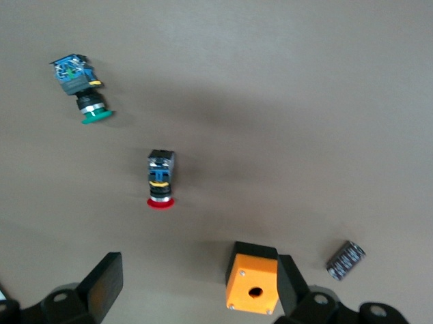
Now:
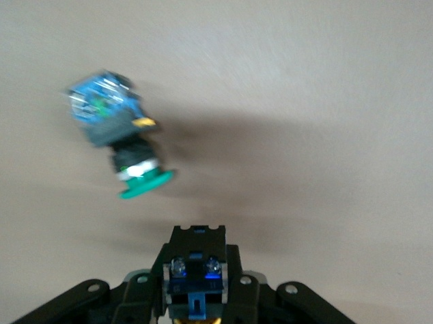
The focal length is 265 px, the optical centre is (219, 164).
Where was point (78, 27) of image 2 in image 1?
[56, 25]
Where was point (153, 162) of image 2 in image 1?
[100, 105]
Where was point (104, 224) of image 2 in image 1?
[74, 142]
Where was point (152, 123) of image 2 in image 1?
[99, 83]
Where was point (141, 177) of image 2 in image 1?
[92, 112]
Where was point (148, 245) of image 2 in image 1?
[100, 156]
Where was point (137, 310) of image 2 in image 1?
on the gripper
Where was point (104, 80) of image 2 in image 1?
[73, 59]
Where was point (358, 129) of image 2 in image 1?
[215, 94]
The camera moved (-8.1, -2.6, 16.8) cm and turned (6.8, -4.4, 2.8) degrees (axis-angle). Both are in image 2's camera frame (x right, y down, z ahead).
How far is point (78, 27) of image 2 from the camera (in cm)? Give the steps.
Match in image 1: (56, 25)
Lens distortion: small
Corrected for the turn = (56, 25) rotated by (-6.8, 4.4, -2.8) degrees = (85, 74)
Disparity in y = 74 − 27 = 47 px
Pixels from centre = 74 − 164 = -90 px
Depth = (focal length × move down − pixels from centre × move ahead) ÷ disparity = (265 × (-2.6) − (-90) × 16.8) ÷ 47 = (-689 − (-1512)) ÷ 47 = 823 ÷ 47 = 17.5 cm
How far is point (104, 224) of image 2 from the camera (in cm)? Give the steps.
Match in image 1: (74, 142)
Lens distortion: small
Corrected for the turn = (74, 142) rotated by (-6.8, 4.4, -2.8) degrees = (99, 180)
Disparity in y = 180 − 224 = -44 px
Pixels from centre = 180 − 164 = 16 px
Depth = (focal length × move down − pixels from centre × move ahead) ÷ disparity = (265 × (-2.6) − 16 × 16.8) ÷ (-44) = (-689 − 268.8) ÷ (-44) = -957.8 ÷ (-44) = 21.8 cm
